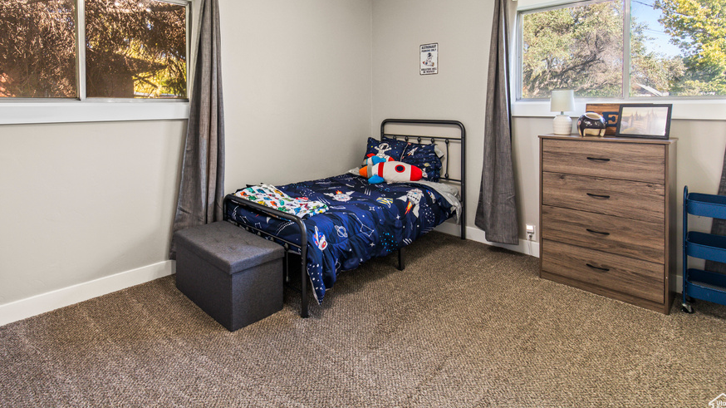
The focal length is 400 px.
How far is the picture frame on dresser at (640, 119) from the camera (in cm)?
259.7
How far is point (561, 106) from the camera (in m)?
2.95
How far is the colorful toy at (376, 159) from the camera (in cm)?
380.3
